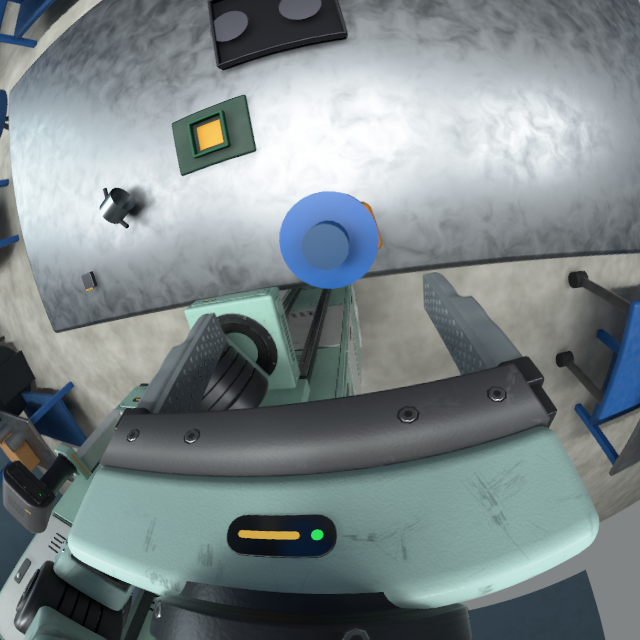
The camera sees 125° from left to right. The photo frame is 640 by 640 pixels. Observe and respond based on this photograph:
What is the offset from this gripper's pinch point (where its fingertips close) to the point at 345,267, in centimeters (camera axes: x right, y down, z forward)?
(2.7, -4.8, 14.1)

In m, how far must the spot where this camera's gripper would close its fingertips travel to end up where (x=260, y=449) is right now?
0.102

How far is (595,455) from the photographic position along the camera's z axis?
1926 mm

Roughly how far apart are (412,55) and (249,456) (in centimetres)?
70.7

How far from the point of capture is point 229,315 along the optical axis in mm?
470

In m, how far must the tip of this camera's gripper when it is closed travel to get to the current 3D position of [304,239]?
0.119

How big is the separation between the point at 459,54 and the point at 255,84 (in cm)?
44.5

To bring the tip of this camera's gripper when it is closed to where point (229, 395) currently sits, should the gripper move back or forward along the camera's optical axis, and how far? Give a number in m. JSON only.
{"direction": "forward", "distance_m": 0.207}

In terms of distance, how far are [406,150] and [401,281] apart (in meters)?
1.015

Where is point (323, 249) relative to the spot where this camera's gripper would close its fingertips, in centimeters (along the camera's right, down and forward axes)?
(0.4, -5.6, 10.1)

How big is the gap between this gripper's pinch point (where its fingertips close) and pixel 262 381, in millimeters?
280

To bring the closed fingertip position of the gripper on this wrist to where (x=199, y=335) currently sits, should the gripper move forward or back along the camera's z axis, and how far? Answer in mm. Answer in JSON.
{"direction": "back", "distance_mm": 18}

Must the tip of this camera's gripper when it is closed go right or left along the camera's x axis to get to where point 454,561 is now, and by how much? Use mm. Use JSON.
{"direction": "right", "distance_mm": 20}

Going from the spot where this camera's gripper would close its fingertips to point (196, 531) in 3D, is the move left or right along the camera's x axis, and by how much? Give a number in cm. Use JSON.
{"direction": "left", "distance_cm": 2.2}

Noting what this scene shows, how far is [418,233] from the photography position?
576 millimetres

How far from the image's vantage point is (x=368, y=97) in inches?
18.43

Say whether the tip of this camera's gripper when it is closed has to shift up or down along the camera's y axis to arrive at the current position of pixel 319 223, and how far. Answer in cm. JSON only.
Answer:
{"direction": "up", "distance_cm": 8.2}

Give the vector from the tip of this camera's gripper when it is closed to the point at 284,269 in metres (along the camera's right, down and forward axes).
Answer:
(-0.078, -0.106, 0.490)

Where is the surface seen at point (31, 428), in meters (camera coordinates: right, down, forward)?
(-2.573, 0.968, 1.585)

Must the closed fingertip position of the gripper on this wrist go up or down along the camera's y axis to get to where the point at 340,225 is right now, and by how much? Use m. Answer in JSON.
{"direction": "up", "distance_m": 0.084}
